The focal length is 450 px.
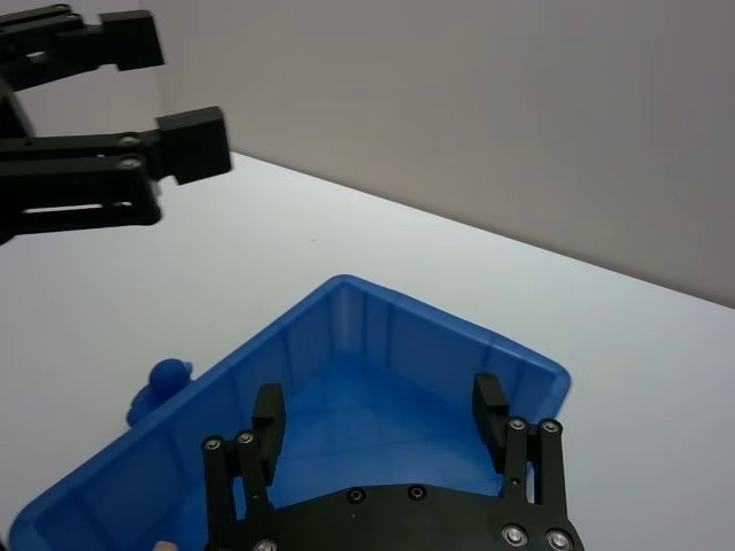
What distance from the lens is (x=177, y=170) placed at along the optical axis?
13.4 cm

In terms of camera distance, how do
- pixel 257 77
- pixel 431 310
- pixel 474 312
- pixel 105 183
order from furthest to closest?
1. pixel 257 77
2. pixel 474 312
3. pixel 431 310
4. pixel 105 183

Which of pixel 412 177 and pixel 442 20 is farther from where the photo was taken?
pixel 412 177

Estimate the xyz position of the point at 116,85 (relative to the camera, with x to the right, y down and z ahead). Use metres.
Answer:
(-0.394, -0.302, 0.710)

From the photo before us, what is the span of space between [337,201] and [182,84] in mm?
381

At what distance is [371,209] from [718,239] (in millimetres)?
365

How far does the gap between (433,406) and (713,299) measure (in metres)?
0.324

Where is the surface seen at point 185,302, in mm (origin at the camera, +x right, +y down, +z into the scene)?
(-174, 26, 435)

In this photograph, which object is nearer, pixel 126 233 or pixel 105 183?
pixel 105 183

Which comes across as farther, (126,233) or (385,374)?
(126,233)

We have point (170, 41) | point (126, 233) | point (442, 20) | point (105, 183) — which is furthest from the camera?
point (170, 41)

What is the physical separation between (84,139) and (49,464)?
28.6cm

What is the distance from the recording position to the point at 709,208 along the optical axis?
410 mm

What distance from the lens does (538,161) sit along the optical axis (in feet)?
1.582

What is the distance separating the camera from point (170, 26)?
699mm

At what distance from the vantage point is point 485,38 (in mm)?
455

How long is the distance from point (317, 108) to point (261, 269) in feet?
0.882

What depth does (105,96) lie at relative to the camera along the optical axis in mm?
699

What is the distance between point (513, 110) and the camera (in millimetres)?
472

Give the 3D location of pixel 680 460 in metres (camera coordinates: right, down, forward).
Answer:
(0.214, 0.126, 0.304)

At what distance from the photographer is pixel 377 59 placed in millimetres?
536

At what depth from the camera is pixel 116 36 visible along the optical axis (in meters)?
0.167

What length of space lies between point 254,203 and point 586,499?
1.570 ft
